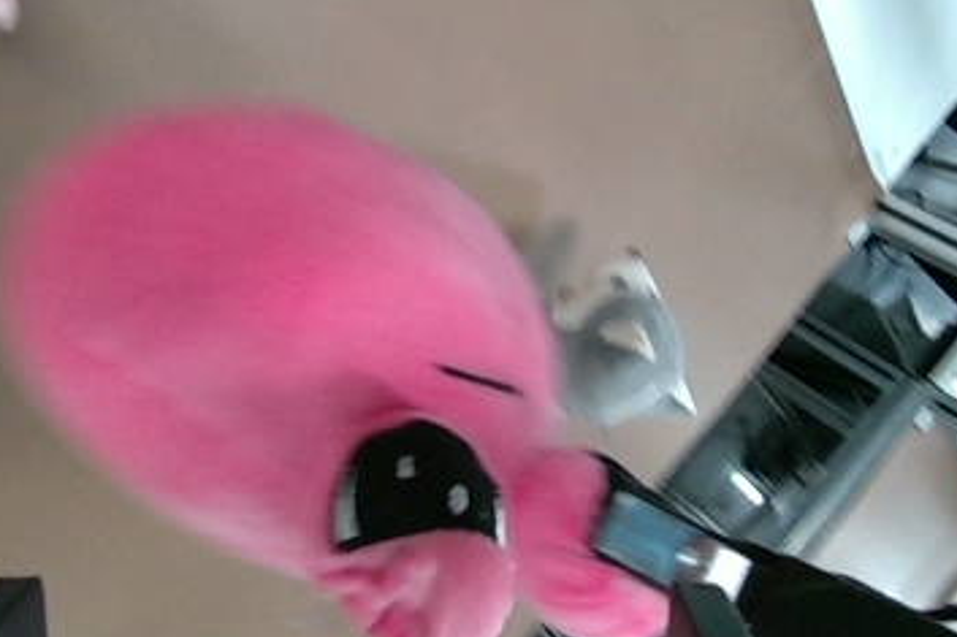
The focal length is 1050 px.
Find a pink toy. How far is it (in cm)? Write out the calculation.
Location: (267, 329)
Edge pixels: (247, 558), (478, 207)
Apparent span = √((478 - 247)² + (558 - 207)²) = 420 px
Physical span ≈ 14.3 cm
Distance = focal length · physical span / apparent span = 1050 · 14.3 / 420 = 35.8 cm
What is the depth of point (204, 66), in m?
0.605
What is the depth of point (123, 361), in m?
0.328
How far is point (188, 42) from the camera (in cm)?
59.1
